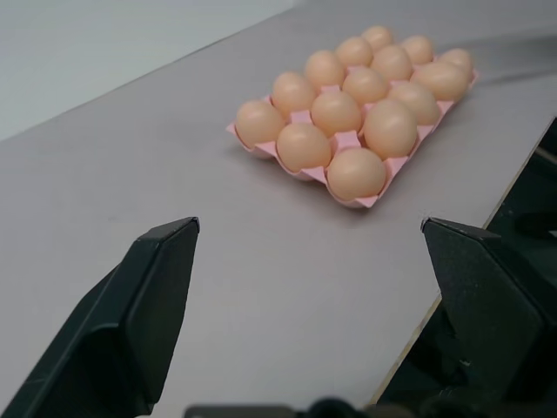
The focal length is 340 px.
Operator: How wide does the hand have to open to take the egg at pixel (357, 173)? [mm]
Robot: 41
